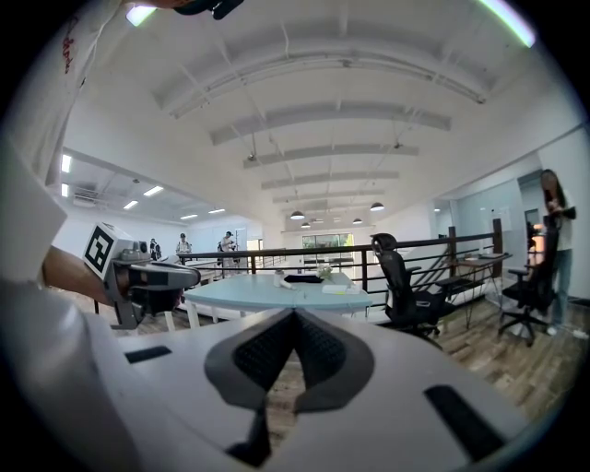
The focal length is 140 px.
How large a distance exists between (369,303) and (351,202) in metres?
6.68

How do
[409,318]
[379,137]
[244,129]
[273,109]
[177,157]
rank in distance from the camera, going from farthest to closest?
[379,137] → [244,129] → [273,109] → [177,157] → [409,318]

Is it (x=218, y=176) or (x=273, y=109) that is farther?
(x=218, y=176)

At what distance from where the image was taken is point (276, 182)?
5.26 m

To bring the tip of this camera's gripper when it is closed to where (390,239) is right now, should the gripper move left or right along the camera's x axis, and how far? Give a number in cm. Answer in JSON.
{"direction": "right", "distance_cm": 74.1}

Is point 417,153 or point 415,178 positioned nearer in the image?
point 417,153

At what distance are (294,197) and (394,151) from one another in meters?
4.37

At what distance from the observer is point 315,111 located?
7.379 ft

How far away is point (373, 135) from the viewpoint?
2.94m

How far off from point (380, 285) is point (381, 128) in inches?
152.40

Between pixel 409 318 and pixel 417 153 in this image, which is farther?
pixel 417 153

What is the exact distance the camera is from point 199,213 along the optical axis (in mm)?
5720

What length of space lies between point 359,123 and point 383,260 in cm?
330.7

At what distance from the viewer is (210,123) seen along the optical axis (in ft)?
7.23

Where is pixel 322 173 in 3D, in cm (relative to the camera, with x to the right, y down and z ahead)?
(98.1, -249.0, 510.3)

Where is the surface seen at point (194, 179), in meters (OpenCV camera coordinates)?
(-2.220, -1.273, 2.512)

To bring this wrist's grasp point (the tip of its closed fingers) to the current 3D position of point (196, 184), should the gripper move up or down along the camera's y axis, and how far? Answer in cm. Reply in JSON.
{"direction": "up", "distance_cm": 122.7}

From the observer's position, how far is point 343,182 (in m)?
5.47

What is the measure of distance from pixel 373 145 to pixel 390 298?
14.077 ft

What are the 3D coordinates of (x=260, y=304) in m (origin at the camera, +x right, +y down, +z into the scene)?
(-0.194, 0.356, 0.688)

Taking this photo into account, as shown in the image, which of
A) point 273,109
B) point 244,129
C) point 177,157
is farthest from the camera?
point 244,129

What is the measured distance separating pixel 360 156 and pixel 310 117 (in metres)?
2.38

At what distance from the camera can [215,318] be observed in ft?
5.57

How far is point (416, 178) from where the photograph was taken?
3.65m

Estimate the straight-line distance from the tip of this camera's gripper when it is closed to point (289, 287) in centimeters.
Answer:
85.4

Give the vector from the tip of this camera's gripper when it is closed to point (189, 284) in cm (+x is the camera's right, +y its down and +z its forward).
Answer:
(-14.5, 1.3, 5.7)

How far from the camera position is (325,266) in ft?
4.16
